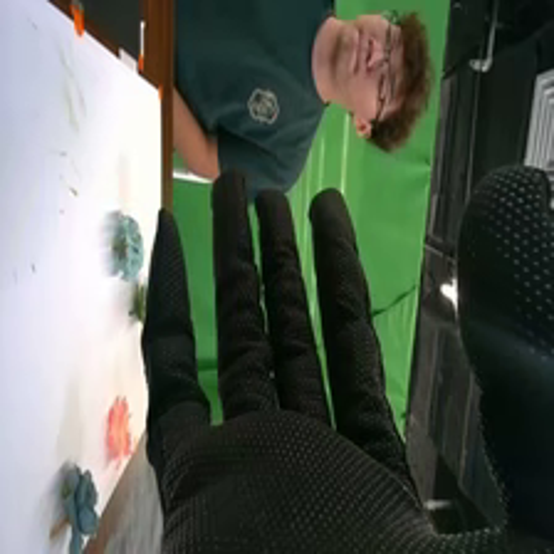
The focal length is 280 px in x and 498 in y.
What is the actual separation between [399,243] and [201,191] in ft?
3.38

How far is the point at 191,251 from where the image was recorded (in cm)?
136.8

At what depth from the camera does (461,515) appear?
2365 mm

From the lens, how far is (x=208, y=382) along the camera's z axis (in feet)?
4.88

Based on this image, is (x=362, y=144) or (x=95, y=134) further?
(x=362, y=144)

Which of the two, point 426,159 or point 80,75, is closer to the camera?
point 80,75

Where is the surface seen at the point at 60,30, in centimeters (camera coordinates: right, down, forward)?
(-18.4, -11.6, 23.3)

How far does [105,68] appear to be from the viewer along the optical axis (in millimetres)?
295

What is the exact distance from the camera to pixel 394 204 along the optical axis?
1463 mm

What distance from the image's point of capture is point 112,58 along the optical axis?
30.7 centimetres

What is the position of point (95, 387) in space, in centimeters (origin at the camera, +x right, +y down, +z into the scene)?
(-20.0, 6.8, 30.1)

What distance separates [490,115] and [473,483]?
1.65 m

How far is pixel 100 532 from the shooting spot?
0.32 metres

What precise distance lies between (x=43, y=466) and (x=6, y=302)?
88 millimetres

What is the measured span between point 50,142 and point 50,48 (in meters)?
0.04

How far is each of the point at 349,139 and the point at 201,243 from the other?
808 mm

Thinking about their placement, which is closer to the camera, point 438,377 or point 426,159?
point 426,159

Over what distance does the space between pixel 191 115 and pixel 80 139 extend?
0.56m

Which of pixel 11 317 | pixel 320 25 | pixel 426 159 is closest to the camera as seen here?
pixel 11 317

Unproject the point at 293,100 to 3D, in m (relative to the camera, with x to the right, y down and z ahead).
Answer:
(0.038, -0.282, 0.799)

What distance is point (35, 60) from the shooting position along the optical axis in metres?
0.21

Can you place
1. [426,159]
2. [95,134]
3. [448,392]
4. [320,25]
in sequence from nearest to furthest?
[95,134] < [320,25] < [426,159] < [448,392]

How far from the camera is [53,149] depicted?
0.755 feet
